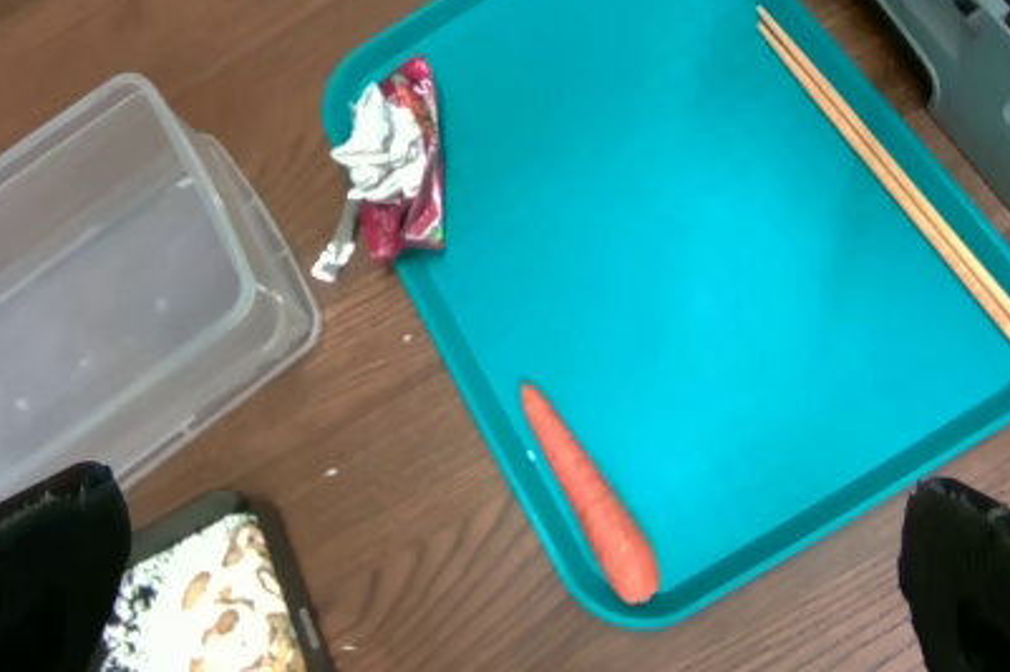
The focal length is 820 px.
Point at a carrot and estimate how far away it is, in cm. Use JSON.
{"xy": [623, 549], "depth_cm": 42.5}
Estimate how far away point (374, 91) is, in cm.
52.4
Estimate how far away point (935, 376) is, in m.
0.44
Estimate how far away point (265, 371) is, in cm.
52.0
